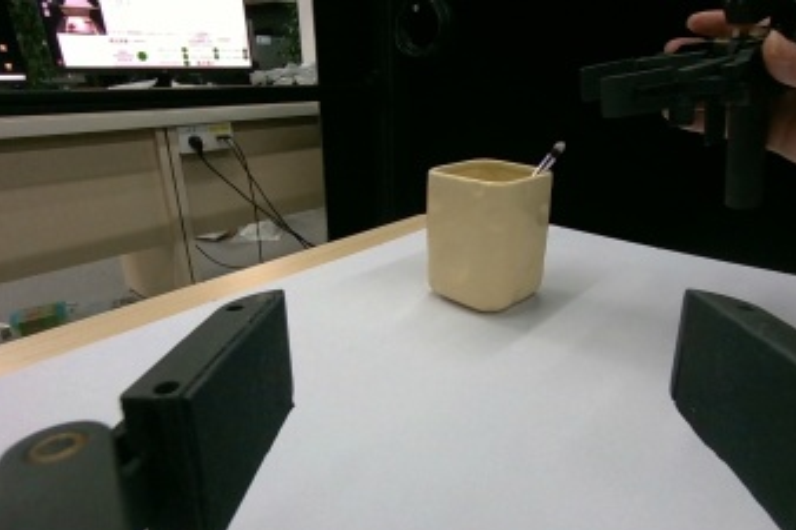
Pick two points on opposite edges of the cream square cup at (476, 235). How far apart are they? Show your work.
Actual span ≈ 9.5 cm
Edge pixels: (427, 235), (545, 235)
Apparent span = 545 - 427 = 118 px
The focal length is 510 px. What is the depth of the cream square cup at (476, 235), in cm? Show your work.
Distance = focal length · actual span / apparent span = 510 · 9.5 / 118 = 41.1 cm
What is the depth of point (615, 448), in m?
0.277
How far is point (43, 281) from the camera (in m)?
1.723
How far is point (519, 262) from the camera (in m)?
0.406
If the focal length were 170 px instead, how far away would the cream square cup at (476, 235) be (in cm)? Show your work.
Distance = focal length · actual span / apparent span = 170 · 9.5 / 118 = 13.7 cm
